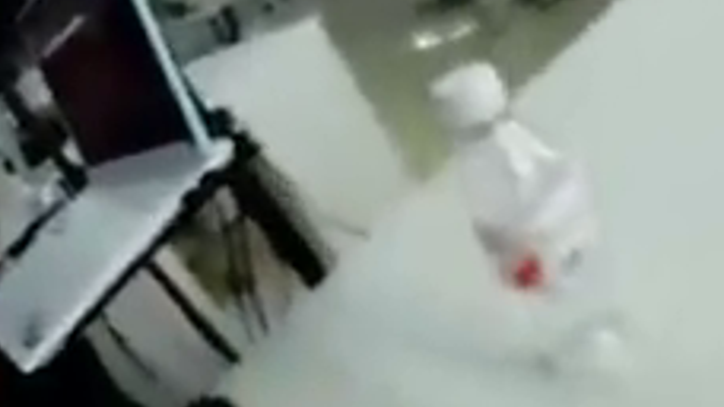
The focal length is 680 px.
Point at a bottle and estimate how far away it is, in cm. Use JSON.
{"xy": [525, 192], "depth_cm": 30.9}
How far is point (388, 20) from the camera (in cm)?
505.6
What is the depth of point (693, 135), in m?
0.468
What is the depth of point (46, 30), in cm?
69.1
